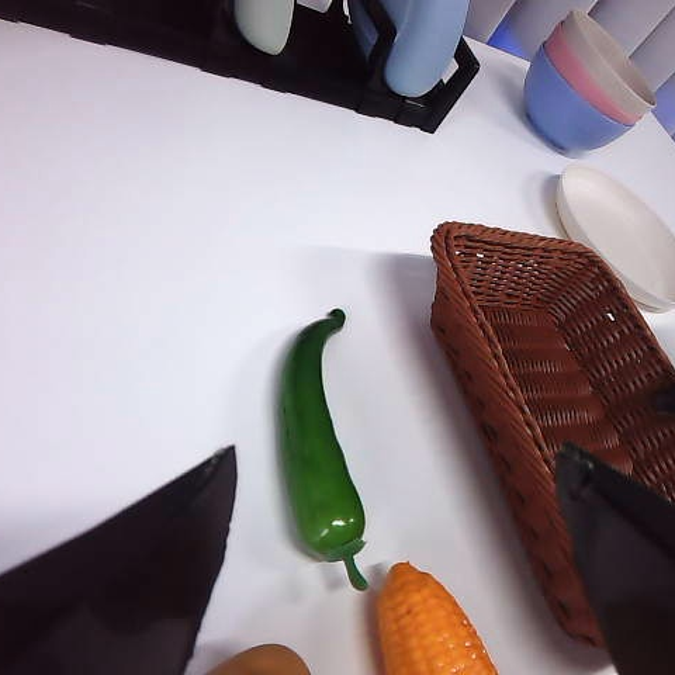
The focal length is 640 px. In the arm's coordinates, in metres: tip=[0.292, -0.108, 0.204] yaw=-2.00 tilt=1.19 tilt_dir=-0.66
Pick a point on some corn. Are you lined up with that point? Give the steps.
Corn: pixel (429, 627)
Going straight down, the gripper lands: below the image
Gap right in the image ≈ 0.095 m
Gap up in the image ≈ 0.029 m
Image right, in the arm's axes = (cos(yaw), sin(yaw)) = (cos(-2.00), sin(-2.00)) = (-0.416, -0.909)
Image up, in the arm's axes = (-sin(yaw), cos(yaw)) = (0.909, -0.416)
Move = gap right × image right + gap up × image up = 0.095 × (-0.416, -0.909) + 0.029 × (0.909, -0.416) = (-0.013, -0.098) m
Goal = tip + move = (0.292, -0.108) + (-0.013, -0.098) = (0.279, -0.206) m
Length of the move = √((-0.013)² + (-0.098)²) = 0.099 m
Lined up (within 0.02 m)? 0.099 ≥ 0.02, so no
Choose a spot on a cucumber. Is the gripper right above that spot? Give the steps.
Cucumber: pixel (317, 449)
Going straight down, the gripper lands: below the image
Gap right in the image ≈ 0.040 m
Gap up in the image ≈ 0.107 m
Image right, in the arm's axes = (cos(yaw), sin(yaw)) = (cos(-2.00), sin(-2.00)) = (-0.416, -0.909)
Image up, in the arm's axes = (-sin(yaw), cos(yaw)) = (0.909, -0.416)
Move = gap right × image right + gap up × image up = 0.040 × (-0.416, -0.909) + 0.107 × (0.909, -0.416) = (0.081, -0.081) m
Goal = tip + move = (0.292, -0.108) + (0.081, -0.081) = (0.373, -0.189) m
Length of the move = √(0.081² + (-0.081)²) = 0.115 m
Lined up (within 0.02 m)? 0.115 ≥ 0.02, so no
